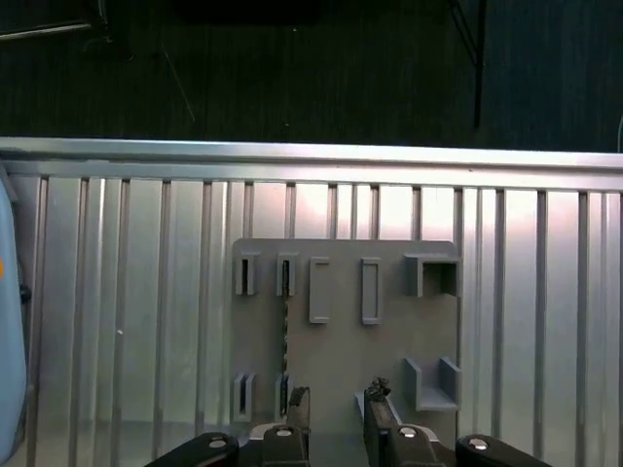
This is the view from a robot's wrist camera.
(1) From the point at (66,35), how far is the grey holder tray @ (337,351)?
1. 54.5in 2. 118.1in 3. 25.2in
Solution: 1
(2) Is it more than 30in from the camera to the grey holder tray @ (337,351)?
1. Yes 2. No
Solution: 2
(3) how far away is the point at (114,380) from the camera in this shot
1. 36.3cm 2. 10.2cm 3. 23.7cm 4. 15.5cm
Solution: 1
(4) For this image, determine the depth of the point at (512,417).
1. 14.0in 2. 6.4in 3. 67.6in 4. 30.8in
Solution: 1
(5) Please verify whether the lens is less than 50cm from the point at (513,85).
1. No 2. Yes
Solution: 1
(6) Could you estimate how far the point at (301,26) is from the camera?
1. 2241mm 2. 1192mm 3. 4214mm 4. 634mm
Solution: 2
